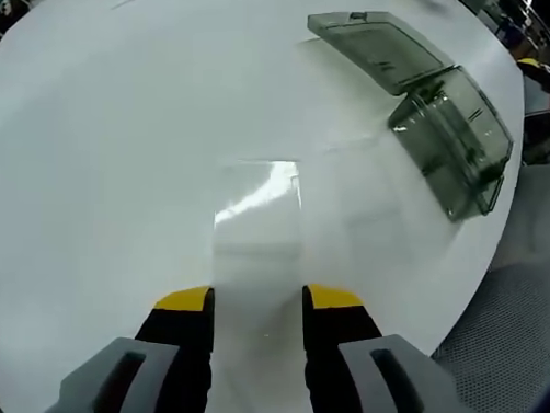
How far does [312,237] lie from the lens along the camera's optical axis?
5.67 inches

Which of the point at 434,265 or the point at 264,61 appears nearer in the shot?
the point at 434,265

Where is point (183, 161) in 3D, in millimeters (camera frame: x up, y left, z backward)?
(30, 61, -144)

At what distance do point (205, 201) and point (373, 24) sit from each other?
0.905ft

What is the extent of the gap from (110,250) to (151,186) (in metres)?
0.05

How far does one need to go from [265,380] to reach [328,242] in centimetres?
10.0

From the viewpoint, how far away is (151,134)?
14.5 centimetres

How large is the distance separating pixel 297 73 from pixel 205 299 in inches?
7.31

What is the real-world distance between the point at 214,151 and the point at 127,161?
6.5cm

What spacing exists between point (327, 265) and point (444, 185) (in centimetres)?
11.9

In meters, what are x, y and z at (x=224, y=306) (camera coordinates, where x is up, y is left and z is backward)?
(-0.060, 0.029, -0.126)

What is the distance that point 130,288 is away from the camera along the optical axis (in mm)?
118

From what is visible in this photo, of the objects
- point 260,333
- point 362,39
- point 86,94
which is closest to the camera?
point 260,333

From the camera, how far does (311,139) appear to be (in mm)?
162

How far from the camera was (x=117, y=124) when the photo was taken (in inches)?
5.63

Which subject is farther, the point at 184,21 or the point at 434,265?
the point at 184,21

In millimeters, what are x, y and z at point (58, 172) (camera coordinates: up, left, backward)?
(23, 176, -125)

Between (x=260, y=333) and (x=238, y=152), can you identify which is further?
(x=238, y=152)

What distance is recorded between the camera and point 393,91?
14.7 cm

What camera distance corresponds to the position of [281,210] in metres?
0.14

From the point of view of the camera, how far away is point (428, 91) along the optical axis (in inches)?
6.89

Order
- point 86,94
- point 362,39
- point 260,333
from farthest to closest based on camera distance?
point 362,39
point 86,94
point 260,333

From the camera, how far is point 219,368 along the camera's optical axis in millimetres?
115
